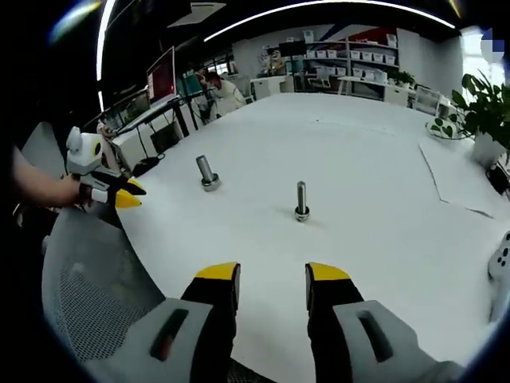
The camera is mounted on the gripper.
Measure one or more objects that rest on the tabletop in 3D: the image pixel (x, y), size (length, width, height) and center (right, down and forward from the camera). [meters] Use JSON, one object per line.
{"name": "metal bolt", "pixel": [302, 211], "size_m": [0.019, 0.011, 0.059], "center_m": [0.059, 0.017, 0.204]}

